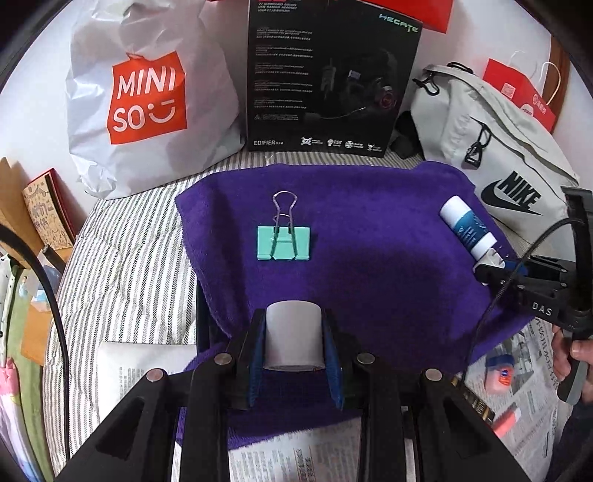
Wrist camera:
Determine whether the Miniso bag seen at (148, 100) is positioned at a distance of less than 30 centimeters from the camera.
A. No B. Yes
B
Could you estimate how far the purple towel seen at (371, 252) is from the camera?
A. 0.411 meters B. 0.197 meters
B
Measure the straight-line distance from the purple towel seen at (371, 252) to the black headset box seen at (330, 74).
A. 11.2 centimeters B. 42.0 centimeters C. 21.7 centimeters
C
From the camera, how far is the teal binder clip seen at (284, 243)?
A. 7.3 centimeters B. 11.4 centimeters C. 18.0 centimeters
C
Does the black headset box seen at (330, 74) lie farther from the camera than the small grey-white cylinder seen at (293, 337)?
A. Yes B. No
A
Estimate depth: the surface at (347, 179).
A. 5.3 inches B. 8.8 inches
B
